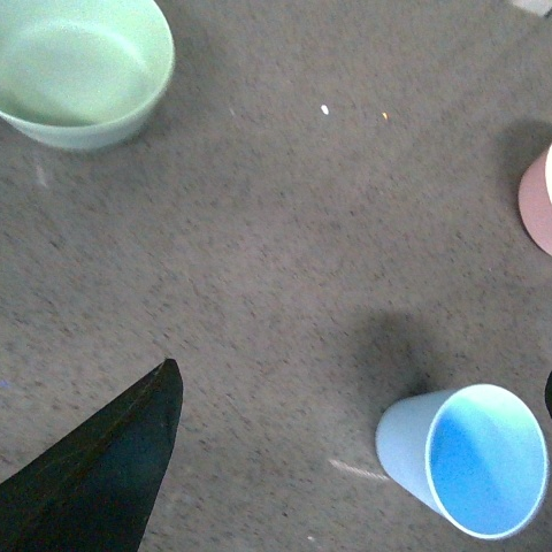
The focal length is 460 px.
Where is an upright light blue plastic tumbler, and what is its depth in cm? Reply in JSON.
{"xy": [469, 461], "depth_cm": 28.0}
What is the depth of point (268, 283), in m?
0.307
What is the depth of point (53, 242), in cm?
27.1
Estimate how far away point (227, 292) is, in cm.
29.7
